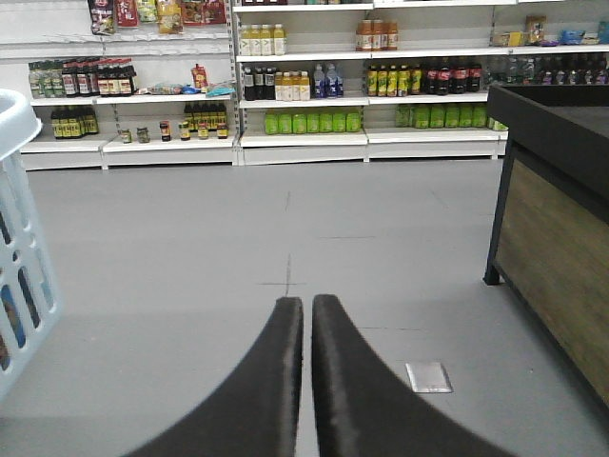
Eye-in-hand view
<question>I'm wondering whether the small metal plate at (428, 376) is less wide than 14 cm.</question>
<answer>Yes</answer>
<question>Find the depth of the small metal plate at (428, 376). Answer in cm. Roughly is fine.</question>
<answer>About 141 cm</answer>
